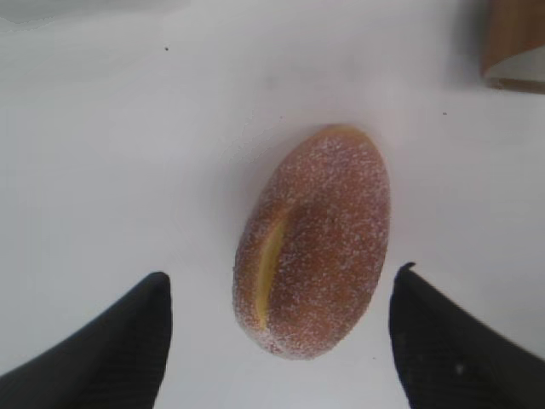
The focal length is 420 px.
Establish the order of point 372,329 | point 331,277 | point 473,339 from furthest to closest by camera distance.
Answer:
1. point 372,329
2. point 331,277
3. point 473,339

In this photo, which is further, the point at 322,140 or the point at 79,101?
the point at 79,101

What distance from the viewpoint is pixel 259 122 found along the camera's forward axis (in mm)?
209

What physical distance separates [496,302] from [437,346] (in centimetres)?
16.2

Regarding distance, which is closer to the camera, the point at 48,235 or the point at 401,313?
the point at 401,313

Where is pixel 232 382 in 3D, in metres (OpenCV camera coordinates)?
(-0.025, 0.118, 0.260)

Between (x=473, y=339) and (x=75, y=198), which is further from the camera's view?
(x=75, y=198)

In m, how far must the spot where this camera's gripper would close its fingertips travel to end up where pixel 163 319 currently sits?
0.03

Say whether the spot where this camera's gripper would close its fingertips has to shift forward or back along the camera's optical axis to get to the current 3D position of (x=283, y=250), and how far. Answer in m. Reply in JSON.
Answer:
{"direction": "forward", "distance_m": 0.045}

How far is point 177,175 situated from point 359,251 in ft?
0.36

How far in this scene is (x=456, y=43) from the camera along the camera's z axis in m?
0.19

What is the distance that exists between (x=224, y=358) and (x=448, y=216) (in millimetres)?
153

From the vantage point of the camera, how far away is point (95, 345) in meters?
0.08

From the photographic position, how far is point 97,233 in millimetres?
238

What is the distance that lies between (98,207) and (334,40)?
15.2 centimetres

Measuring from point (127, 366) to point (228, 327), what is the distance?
0.17 metres

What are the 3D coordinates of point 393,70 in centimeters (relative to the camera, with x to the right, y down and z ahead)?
(5.6, -5.6, 19.5)

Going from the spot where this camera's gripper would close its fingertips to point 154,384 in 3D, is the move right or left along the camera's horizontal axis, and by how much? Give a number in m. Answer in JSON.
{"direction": "left", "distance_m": 0.032}

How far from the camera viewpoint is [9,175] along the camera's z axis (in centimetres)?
23.2

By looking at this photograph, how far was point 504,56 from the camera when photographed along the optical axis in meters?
0.16

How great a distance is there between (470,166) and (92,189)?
196 mm

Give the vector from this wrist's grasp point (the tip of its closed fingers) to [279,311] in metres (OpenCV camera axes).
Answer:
(0.000, 0.017, 0.050)

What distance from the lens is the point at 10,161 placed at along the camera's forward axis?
23.0 cm

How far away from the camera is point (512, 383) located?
2.66 inches

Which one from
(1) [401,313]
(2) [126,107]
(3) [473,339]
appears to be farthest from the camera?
(2) [126,107]

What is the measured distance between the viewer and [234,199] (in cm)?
22.3

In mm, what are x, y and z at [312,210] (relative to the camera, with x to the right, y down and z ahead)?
(15, 8, 162)
